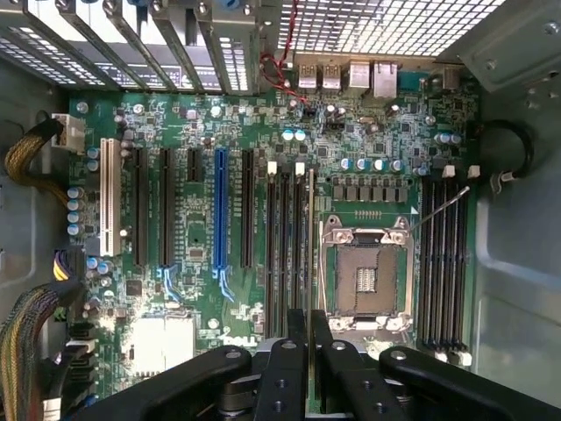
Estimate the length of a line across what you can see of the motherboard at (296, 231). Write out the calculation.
Real size ≈ 31.5 cm
Edge pixels: (77, 245), (474, 220)
Size in pixels = sqrt((474 - 77)^2 + (245 - 220)^2) = 398 px
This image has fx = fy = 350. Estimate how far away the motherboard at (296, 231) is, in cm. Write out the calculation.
Depth = focal length * real size / size in pixels = 350 * 31.5 / 398 = 27.7 cm
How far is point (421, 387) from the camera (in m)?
0.092
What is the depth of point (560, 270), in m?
0.204
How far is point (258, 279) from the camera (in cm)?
27.2
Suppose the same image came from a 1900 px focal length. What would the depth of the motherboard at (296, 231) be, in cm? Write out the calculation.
Depth = focal length * real size / size in pixels = 1900 * 31.5 / 398 = 150.4 cm
